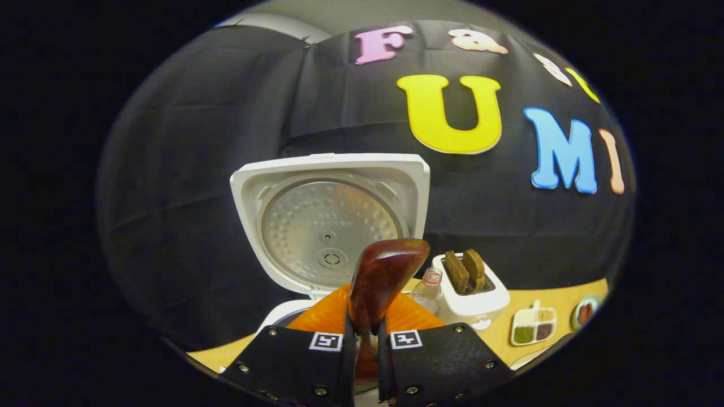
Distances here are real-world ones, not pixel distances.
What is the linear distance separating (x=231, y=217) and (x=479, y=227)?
3.295ft

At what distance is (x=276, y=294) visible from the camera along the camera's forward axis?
2.502 feet

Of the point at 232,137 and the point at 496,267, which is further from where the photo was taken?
the point at 232,137

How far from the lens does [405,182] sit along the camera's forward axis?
0.179 m

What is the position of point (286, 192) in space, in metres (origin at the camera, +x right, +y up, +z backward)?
(-0.083, 0.019, -0.184)

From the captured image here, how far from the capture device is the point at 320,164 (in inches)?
6.57

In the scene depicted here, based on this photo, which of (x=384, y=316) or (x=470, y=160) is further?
(x=470, y=160)

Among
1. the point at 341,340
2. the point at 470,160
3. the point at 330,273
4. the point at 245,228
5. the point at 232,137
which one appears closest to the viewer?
the point at 341,340

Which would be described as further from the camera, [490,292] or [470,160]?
[470,160]

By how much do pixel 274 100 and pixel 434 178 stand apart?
29.59 inches

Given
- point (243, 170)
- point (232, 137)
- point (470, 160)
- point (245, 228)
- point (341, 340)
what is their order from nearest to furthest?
point (341, 340), point (243, 170), point (245, 228), point (470, 160), point (232, 137)

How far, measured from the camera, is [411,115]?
0.485 meters

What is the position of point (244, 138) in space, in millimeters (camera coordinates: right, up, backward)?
(-544, 355, -643)

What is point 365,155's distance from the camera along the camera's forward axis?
0.584 feet

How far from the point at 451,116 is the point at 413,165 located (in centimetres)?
44.0

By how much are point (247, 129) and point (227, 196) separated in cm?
36.7

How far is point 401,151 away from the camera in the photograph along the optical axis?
0.533 m

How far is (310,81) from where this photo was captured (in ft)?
1.851

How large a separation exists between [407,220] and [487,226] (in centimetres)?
43.1

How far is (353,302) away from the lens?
81 mm

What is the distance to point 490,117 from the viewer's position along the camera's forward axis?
389 mm

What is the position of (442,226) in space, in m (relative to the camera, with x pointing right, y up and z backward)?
(0.244, -0.068, -0.533)

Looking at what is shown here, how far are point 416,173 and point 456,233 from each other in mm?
438
